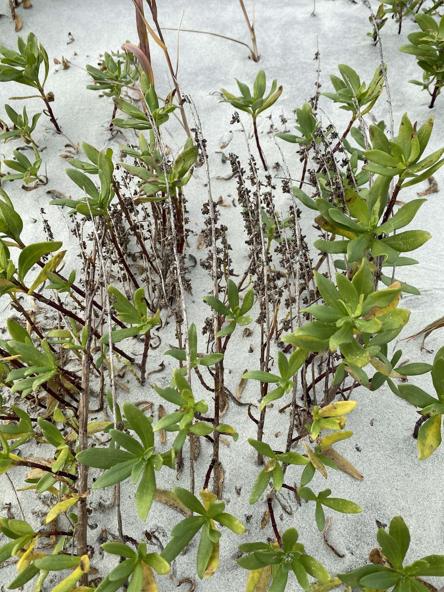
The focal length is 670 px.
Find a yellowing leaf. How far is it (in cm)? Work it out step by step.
Position in the image: (212, 558)
Opposite edges: (210, 577), (212, 521)
Span in the image = √((212 - 210)² + (577 - 521)²) = 56 px
Real span ≈ 4.6 cm
Depth = focal length · real span / span in the image = 670 · 4.6 / 56 = 55.0 cm
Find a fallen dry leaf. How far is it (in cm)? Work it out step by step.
Position in the image: (162, 432)
Opposite edges: (160, 405), (163, 443)
Span in the image = √((163 - 160)² + (443 - 405)²) = 38 px
Real span ≈ 4.1 cm
Depth = focal length · real span / span in the image = 670 · 4.1 / 38 = 72.3 cm
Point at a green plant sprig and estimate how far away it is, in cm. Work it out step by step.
Position in the image: (254, 102)
Opposite edges: (259, 70), (265, 169)
Span in the image = √((265 - 259)² + (169 - 70)²) = 99 px
Real span ≈ 12.4 cm
Depth = focal length · real span / span in the image = 670 · 12.4 / 99 = 83.9 cm
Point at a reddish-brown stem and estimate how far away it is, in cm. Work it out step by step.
Position in the image: (84, 428)
Opposite edges: (81, 582), (86, 272)
Span in the image = √((86 - 81)² + (582 - 272)²) = 310 px
Real span ≈ 28.0 cm
Depth = focal length · real span / span in the image = 670 · 28.0 / 310 = 60.5 cm
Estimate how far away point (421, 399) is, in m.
0.59
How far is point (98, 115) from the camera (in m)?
1.06
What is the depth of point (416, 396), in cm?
58.6
